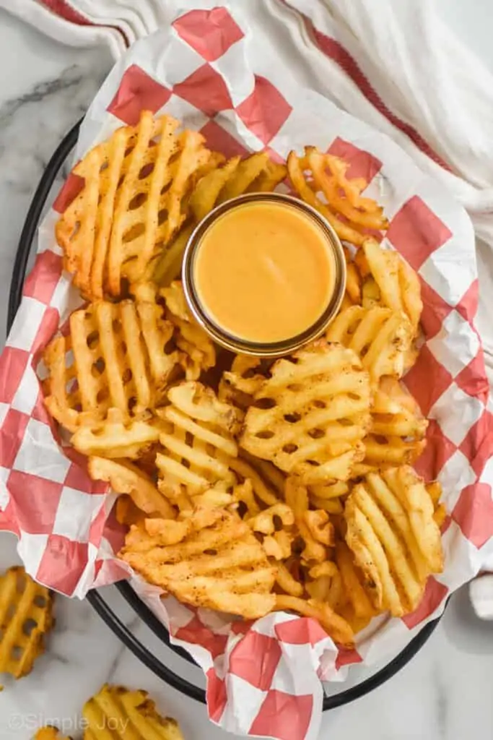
Measure the width of the golden brown waffle fry at pixel 128,202 from the image. To grasp the golden brown waffle fry at pixel 128,202, the gripper must open about 1.9 inches.
Measure the width of the small glass bowl of sauce at pixel 263,274 from the image. To grasp the small glass bowl of sauce at pixel 263,274, the gripper must open about 2.6 inches.
Please compute the straight-line distance between the golden brown waffle fry at pixel 128,202 and the black wire basket at pixel 126,587. The distance separating the golden brown waffle fry at pixel 128,202 and the black wire basket at pixel 126,587 is roughly 6.2 inches.
If you measured the golden brown waffle fry at pixel 128,202 with a tape, what would you get along its longest side? At its longest, the golden brown waffle fry at pixel 128,202 measures roughly 3.0 inches.
